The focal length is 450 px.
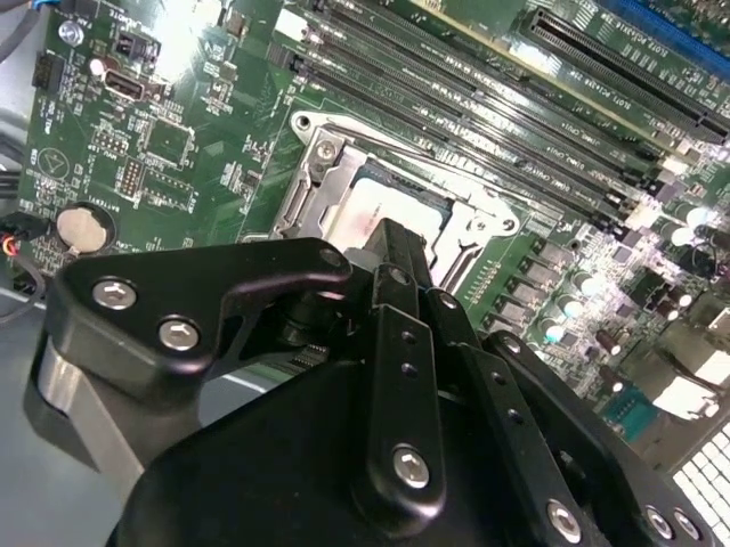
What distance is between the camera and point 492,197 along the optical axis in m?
0.188

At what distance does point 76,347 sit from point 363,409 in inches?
1.80

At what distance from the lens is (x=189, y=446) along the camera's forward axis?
0.202 ft

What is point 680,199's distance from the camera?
7.49 inches

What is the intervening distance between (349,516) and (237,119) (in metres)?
0.155

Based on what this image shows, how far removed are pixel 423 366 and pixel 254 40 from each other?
139mm

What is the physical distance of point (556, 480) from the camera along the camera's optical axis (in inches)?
2.92

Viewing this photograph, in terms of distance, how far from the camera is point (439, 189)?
0.184 metres

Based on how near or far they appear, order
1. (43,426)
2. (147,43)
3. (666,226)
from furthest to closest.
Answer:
(666,226) > (147,43) > (43,426)

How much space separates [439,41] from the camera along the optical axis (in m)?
0.164

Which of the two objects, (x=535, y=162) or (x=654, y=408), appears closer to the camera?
(x=535, y=162)

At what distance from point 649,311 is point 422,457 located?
0.629 ft

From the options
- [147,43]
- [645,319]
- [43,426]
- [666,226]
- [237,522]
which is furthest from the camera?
[645,319]

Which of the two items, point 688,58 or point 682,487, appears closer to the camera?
point 688,58

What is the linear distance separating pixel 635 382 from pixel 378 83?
7.02 inches

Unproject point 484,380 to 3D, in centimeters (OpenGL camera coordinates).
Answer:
(2.5, -2.3, -9.3)

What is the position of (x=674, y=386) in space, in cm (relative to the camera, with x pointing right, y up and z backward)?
(13.5, -5.1, -19.4)

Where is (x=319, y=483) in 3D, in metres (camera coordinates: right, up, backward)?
(-0.006, -0.031, -0.064)

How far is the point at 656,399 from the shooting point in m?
0.197

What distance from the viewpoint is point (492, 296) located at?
0.684 ft

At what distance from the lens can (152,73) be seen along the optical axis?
0.555 feet

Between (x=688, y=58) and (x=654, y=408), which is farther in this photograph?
(x=654, y=408)
